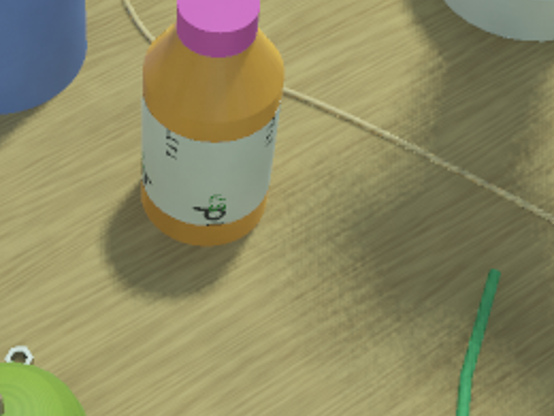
Input: Does the surface at (471, 374) or the surface at (116, 60) sit farther from the camera?
Output: The surface at (116, 60).
Input: Estimate the distance from the camera to the surface at (265, 137).
Output: About 48.8 centimetres.
Input: Estimate how far from the lens the surface at (471, 11) is.
Output: About 61.0 centimetres.
Input: From this vantage point, how far off is the surface at (420, 186)?
Output: About 55.9 centimetres.
Input: How far away does the surface at (373, 372) sit from the point where this was shot?
Output: About 50.2 centimetres.
Input: Depth estimate for the surface at (457, 414), please.
Output: About 49.2 centimetres.
